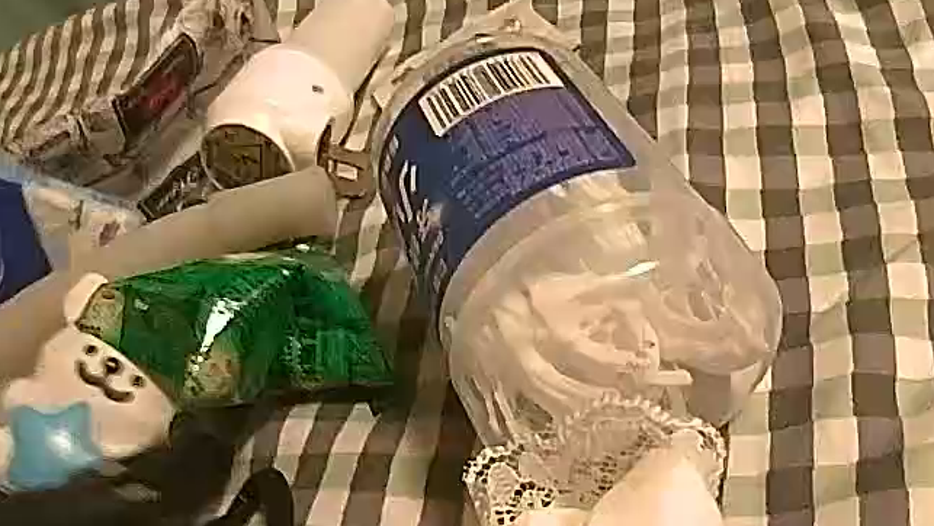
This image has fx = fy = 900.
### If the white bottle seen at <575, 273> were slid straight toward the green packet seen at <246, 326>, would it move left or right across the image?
left

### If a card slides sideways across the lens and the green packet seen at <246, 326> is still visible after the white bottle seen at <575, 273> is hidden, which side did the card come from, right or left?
right

